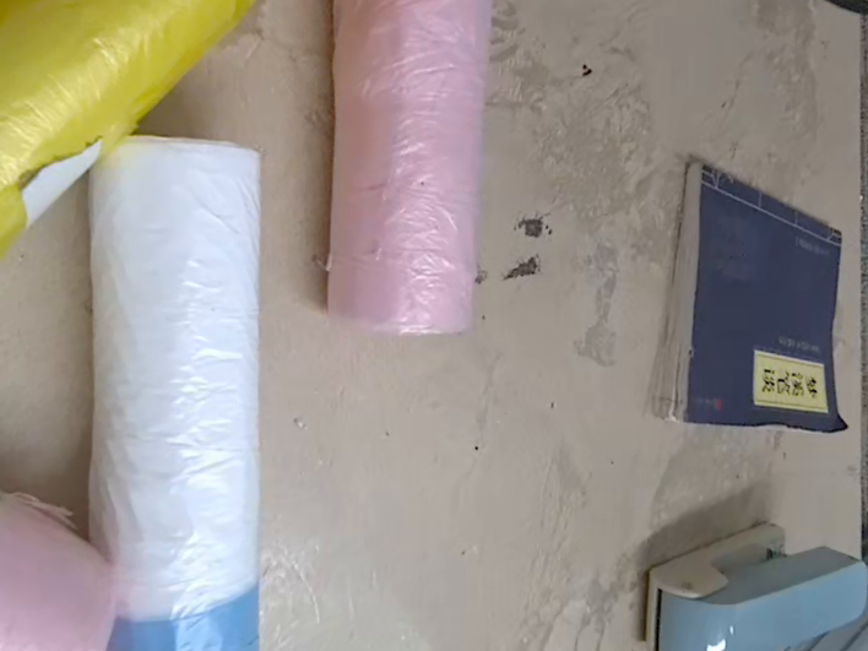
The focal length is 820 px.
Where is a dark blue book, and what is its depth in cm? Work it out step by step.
Location: (748, 342)
Opposite edges: (749, 425), (778, 202)
Size in the image = √((778 − 749)² + (425 − 202)²) = 225 px
Actual size ≈ 12.6 cm
Distance = focal length × actual size ÷ size in the image = 820 × 12.6 ÷ 225 = 45.9 cm
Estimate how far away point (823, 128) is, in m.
0.542
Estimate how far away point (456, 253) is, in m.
0.271
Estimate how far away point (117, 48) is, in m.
0.191
